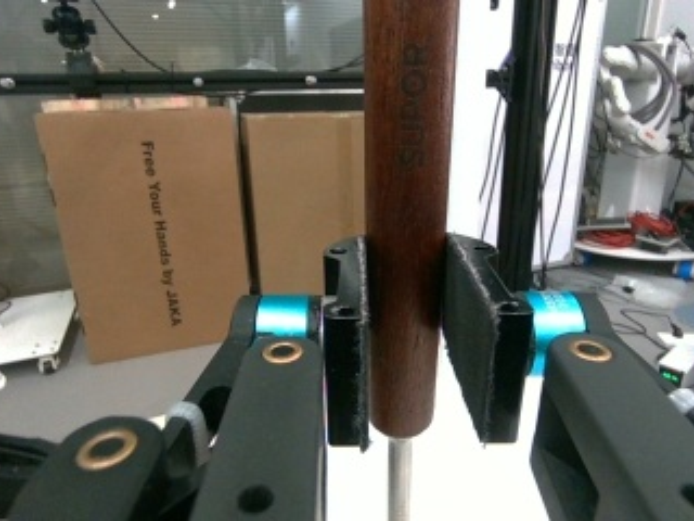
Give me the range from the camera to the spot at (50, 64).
2.21 metres.
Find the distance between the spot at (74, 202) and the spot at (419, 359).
1.85 metres.
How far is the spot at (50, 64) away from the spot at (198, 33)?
0.69 metres.
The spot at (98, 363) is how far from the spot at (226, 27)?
1.74 metres.
